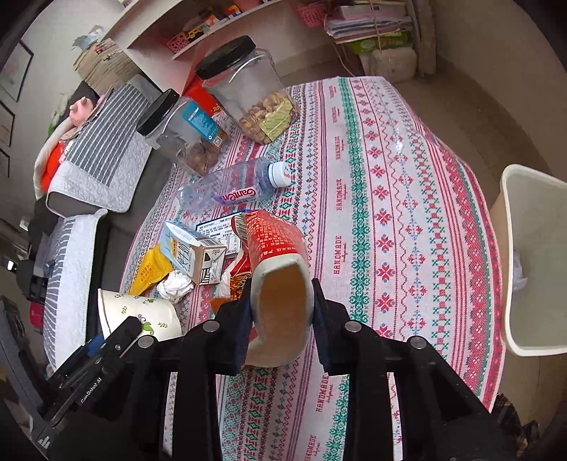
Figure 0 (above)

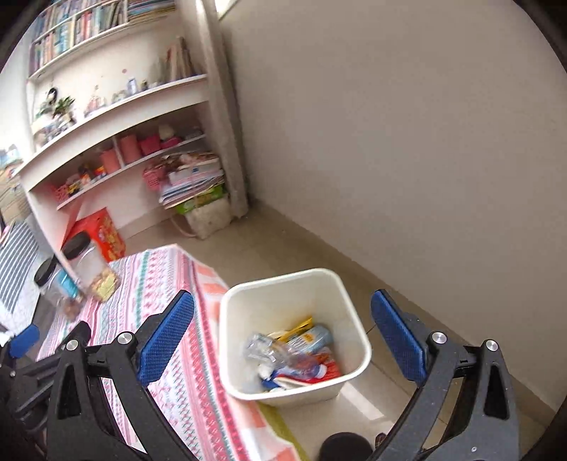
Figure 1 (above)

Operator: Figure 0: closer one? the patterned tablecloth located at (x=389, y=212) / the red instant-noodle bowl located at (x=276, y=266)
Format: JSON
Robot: {"answer": "red instant-noodle bowl"}
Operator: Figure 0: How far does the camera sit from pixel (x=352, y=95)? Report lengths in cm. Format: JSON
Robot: {"answer_cm": 29.4}
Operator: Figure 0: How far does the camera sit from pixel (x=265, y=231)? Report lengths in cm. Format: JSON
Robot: {"answer_cm": 11.5}
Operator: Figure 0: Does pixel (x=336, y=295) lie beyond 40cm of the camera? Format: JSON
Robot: {"answer": false}
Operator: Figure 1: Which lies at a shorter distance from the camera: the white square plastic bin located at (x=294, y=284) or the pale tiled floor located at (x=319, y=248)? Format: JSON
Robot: {"answer": "white square plastic bin"}
